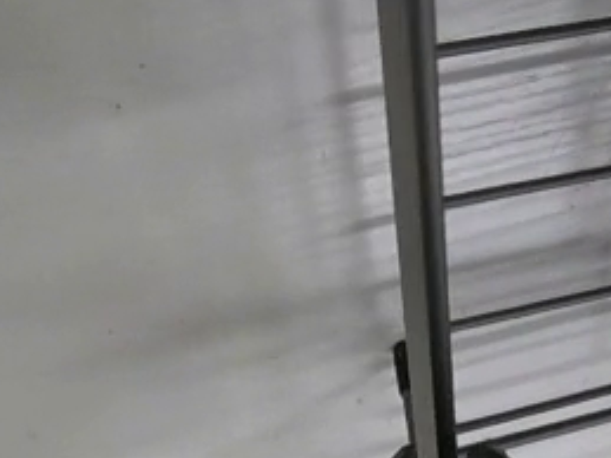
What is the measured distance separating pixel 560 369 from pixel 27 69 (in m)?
0.150

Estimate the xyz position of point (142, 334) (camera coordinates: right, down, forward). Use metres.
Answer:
(-0.035, 0.024, 0.214)

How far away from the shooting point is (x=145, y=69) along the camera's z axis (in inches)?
7.29

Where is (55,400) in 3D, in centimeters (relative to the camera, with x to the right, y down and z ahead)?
(-5.5, 3.9, 21.8)

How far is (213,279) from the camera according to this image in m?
0.210

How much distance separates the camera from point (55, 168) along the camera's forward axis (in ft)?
0.627

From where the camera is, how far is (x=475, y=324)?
0.229 metres

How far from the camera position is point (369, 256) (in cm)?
21.5

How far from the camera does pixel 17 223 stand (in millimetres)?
195

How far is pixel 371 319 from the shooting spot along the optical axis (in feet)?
0.736

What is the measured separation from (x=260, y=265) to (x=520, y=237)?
0.062m

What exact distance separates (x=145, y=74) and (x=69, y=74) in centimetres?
1.3

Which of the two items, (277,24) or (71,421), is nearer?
(277,24)

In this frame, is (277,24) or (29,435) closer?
(277,24)

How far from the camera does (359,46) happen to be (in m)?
0.190

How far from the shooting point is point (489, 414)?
0.821 ft

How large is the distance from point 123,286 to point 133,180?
25 mm

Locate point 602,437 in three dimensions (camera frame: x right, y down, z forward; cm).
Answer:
(9.0, 6.3, 26.6)

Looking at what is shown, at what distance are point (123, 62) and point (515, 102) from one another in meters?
0.080

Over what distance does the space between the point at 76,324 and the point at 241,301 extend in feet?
0.115
